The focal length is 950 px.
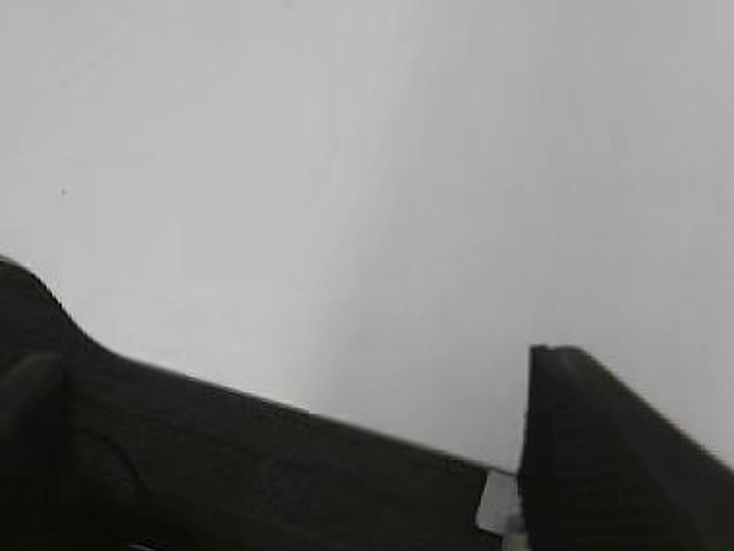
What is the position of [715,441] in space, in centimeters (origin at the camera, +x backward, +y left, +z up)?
(-35.8, -12.6, -6.0)

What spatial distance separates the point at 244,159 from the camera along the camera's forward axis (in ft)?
1.240

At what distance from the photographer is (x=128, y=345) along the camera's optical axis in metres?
0.361

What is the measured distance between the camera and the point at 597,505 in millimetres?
98

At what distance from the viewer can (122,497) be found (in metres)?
1.051

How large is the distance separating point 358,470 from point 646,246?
28.88 inches

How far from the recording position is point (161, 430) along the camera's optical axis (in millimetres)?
1068

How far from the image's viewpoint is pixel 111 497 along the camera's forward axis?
1.051 metres

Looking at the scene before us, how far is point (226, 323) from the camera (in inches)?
14.30

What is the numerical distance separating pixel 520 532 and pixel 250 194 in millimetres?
724

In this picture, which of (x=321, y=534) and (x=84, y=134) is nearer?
(x=84, y=134)

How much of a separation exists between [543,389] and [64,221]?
296 millimetres

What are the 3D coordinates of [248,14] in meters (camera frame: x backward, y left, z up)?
(-0.392, 0.050, 0.110)

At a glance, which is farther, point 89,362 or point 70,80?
point 89,362

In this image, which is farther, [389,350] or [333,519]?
[333,519]

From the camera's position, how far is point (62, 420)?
0.366 feet

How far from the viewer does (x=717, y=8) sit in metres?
0.396

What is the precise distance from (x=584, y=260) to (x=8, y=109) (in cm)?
23.9

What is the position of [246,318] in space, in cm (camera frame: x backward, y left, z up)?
(-36.4, 4.7, -1.6)

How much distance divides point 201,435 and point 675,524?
1.019m
